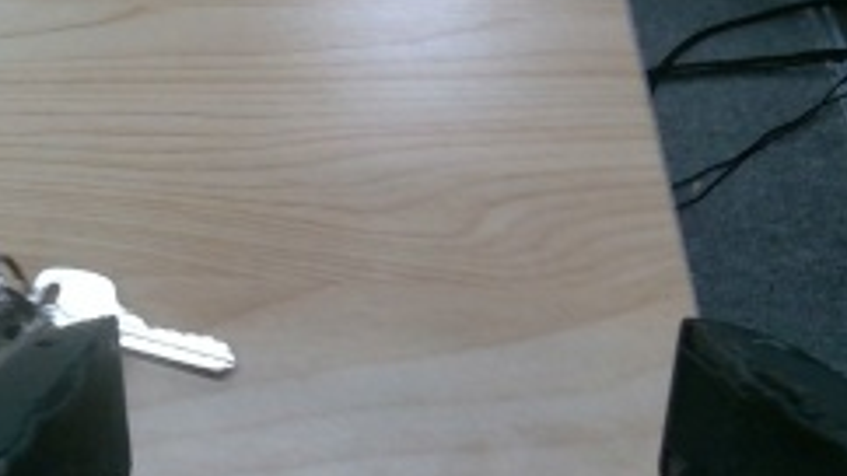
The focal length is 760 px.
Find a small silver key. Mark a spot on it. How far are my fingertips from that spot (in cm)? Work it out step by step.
Where the fingertips would meet: at (394, 365), depth ≈ 11.2 cm
Small silver key: at (85, 299), depth ≈ 17.9 cm
Forward = object depth − fingertip depth = 17.9 − 11.2 = 6.7 cm
Right of the fingertips ≈ -6.7 cm
Down from the fingertips ≈ -1.2 cm
Straight-line distance = √(forward² + right² + down²) = √(6.7² + (-6.7)² + (-1.2)²) = 9.6 cm
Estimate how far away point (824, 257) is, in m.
0.945
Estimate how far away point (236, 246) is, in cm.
18.9
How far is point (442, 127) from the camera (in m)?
0.208
